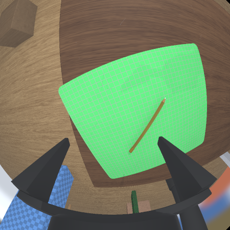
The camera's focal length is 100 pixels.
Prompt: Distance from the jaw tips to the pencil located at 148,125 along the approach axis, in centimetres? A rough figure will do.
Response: 10

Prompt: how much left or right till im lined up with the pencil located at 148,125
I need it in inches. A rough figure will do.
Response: right 3

